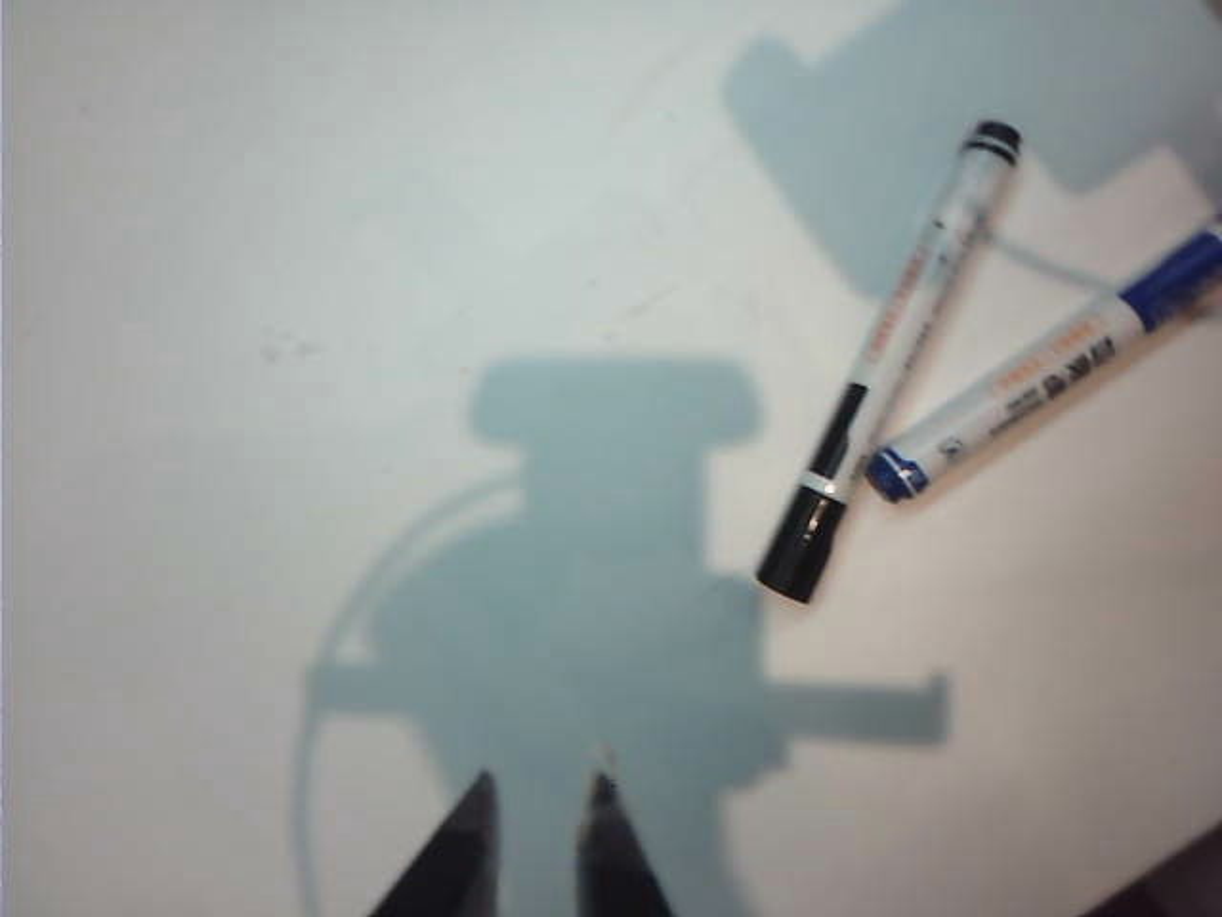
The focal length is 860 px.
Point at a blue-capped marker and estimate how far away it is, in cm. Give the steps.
Location: (1083, 342)
Edge pixels: (1039, 339), (1071, 385)
Apparent size = √((1071 − 1039)² + (385 − 339)²) = 56 px
True size ≈ 1.5 cm
Distance from the camera = focal length × true size ÷ apparent size = 860 × 1.5 ÷ 56 = 23.0 cm
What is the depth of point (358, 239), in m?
0.290
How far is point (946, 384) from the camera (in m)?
0.254
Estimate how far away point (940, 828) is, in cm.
25.1
